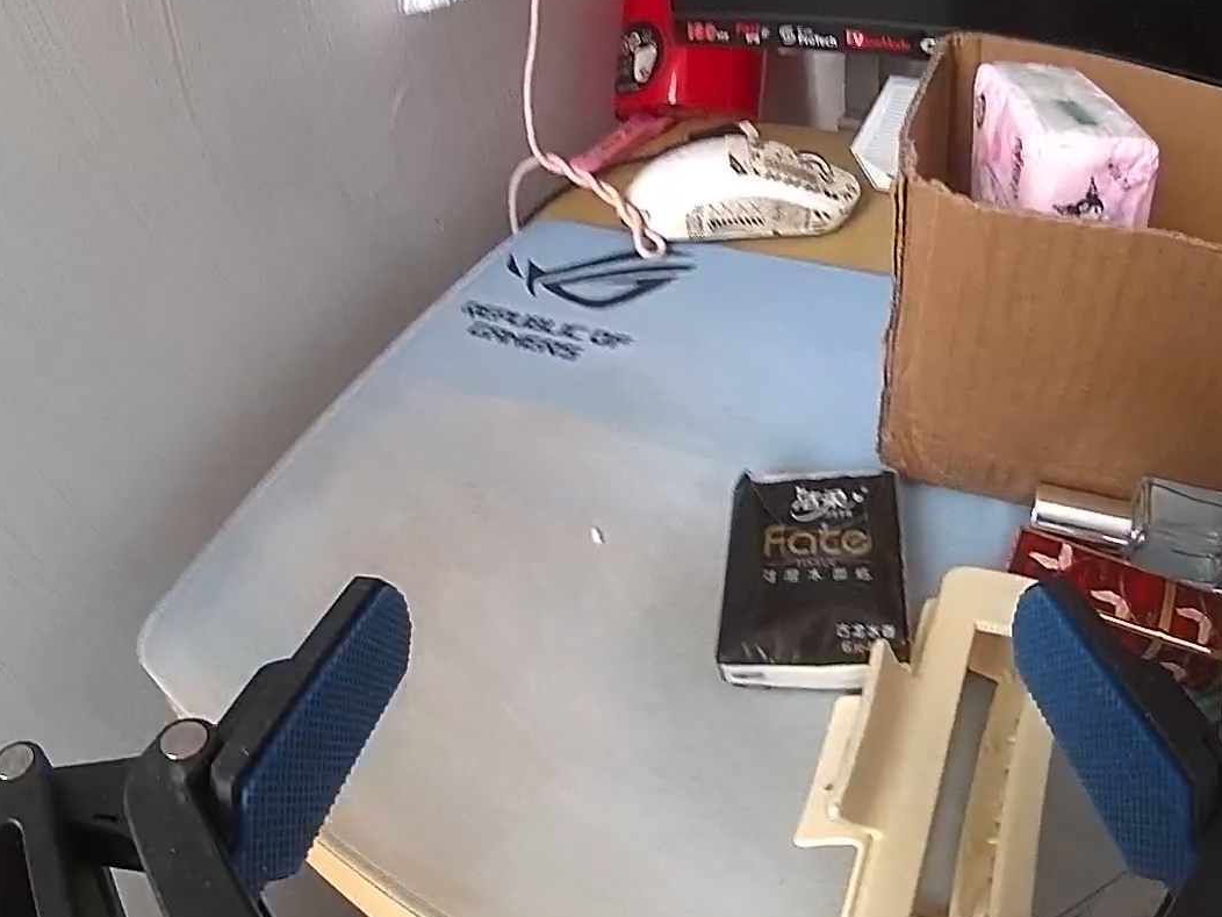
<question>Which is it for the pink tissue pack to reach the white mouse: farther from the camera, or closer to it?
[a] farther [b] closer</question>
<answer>a</answer>
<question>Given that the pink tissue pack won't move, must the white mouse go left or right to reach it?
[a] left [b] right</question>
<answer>b</answer>
